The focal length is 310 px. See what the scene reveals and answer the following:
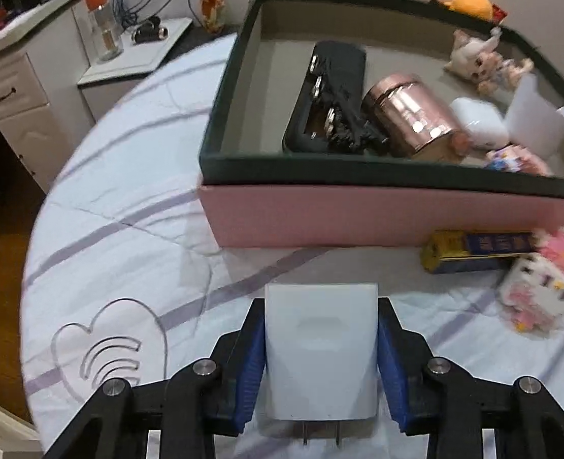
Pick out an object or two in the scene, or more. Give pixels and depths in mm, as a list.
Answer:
- bed [133,218]: 158 mm
- white charger [321,355]: 102 mm
- pink box [376,218]: 129 mm

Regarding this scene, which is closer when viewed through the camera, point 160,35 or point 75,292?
point 75,292

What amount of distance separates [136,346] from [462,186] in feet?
0.511

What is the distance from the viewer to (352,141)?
0.490 ft

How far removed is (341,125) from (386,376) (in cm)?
12.1

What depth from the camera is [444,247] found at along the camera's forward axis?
133 millimetres

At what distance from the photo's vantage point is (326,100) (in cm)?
16.6

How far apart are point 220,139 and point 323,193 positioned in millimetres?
50

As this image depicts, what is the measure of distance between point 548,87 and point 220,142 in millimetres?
301

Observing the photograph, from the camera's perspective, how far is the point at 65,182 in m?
0.175

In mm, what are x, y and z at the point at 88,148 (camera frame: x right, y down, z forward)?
(-144, -58, 192)

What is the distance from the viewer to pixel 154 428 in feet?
0.226

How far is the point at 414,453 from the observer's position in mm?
98

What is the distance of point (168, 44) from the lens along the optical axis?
0.820 m

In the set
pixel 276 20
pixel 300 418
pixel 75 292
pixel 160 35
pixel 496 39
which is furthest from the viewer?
pixel 160 35

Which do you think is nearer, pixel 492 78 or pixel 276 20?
pixel 492 78

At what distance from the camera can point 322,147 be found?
0.161 meters

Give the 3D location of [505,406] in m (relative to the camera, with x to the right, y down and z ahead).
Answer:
(0.057, 0.047, 0.056)
